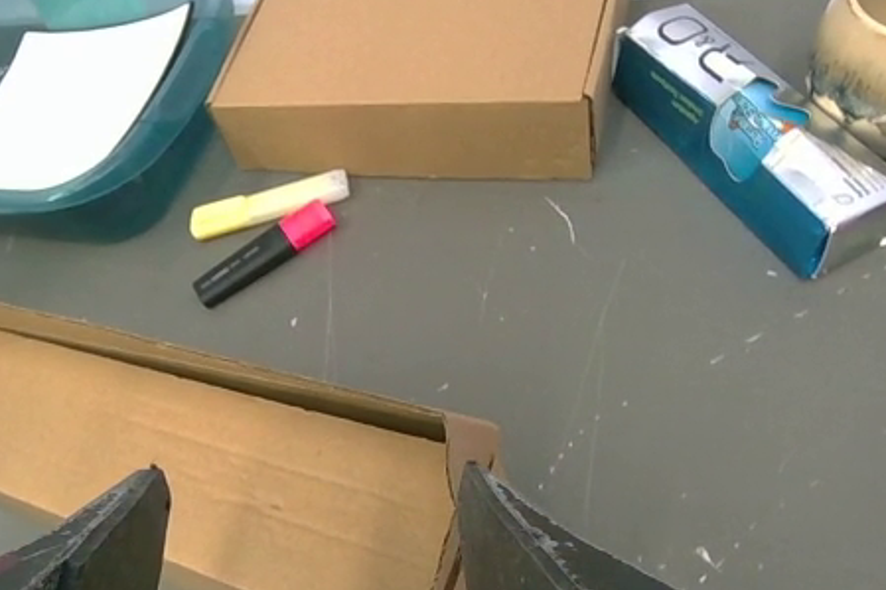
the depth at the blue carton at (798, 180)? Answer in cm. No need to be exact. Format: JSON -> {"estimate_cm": 39}
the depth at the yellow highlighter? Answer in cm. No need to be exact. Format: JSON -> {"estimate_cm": 55}
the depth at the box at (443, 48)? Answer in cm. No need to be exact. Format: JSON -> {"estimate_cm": 49}
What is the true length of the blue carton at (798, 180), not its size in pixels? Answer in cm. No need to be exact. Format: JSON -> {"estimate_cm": 19}
